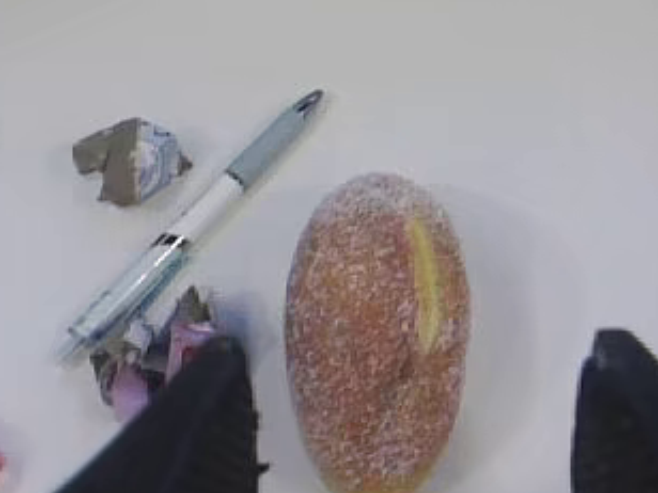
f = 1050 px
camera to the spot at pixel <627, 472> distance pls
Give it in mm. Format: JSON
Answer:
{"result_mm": 97}
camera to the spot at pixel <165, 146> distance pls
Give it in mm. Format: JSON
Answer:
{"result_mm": 419}
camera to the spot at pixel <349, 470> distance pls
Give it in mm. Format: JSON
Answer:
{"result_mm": 337}
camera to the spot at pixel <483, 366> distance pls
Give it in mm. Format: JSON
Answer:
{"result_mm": 384}
